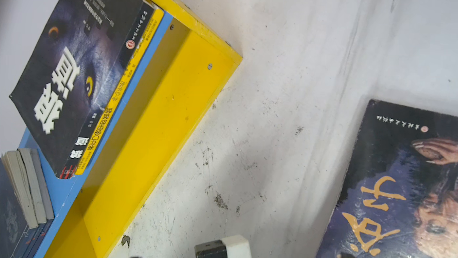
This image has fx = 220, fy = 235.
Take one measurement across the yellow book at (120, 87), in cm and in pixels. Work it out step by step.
Actual span ≈ 20.7 cm
Opposite edges: (80, 174), (159, 7)
Apparent span = √((159 - 80)² + (174 - 7)²) = 185 px
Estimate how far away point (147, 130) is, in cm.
42.5
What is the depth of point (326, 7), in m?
0.279
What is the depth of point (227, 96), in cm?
34.8
